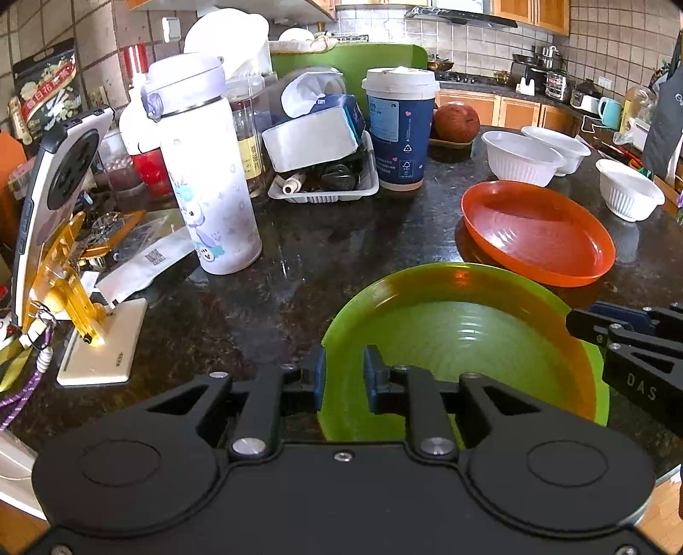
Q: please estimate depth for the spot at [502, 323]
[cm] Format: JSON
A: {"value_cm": 22.6}
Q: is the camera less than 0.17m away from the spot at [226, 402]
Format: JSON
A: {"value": true}
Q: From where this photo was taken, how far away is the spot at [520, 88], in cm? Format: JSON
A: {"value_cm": 221.8}
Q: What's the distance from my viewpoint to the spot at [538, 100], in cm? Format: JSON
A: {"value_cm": 213.2}
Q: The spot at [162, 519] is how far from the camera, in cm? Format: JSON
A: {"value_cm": 3.4}
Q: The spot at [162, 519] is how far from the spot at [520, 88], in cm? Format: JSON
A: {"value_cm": 325.9}
